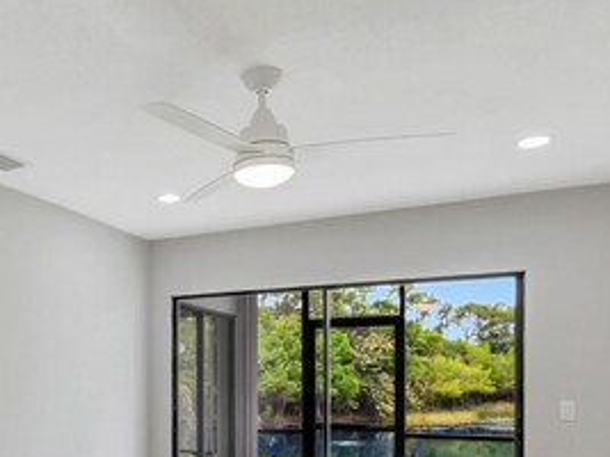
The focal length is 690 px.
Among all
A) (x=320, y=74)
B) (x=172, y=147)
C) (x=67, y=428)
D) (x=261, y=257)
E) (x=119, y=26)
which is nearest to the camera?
(x=119, y=26)

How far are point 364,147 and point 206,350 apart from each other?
116 inches

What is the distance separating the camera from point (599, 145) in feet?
13.2

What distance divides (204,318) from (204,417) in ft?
2.84

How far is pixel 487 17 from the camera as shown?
251 centimetres

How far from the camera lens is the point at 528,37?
2.69 metres

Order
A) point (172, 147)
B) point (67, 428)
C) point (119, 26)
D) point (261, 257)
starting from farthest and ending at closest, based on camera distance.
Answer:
point (261, 257) → point (67, 428) → point (172, 147) → point (119, 26)

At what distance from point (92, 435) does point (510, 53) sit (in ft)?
11.9

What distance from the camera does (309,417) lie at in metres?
5.81

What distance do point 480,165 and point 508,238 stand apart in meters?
0.94

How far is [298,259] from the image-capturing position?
5388mm

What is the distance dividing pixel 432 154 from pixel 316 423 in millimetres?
2735

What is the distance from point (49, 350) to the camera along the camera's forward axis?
4325mm

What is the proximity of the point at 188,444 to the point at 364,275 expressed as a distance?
2076mm

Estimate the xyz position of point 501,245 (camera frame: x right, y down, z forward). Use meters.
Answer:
(1.24, 0.15, 5.00)

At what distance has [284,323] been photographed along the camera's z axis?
19.1 feet

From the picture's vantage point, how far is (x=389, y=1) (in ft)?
7.70

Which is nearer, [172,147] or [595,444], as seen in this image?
[172,147]

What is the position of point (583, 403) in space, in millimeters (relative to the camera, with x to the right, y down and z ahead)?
(1668, 1110, 4665)

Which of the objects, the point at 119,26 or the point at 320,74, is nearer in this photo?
the point at 119,26

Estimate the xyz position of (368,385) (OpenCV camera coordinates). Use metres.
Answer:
(0.50, 1.30, 5.80)

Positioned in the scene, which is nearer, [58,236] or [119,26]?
[119,26]

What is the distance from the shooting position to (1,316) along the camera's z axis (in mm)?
3893
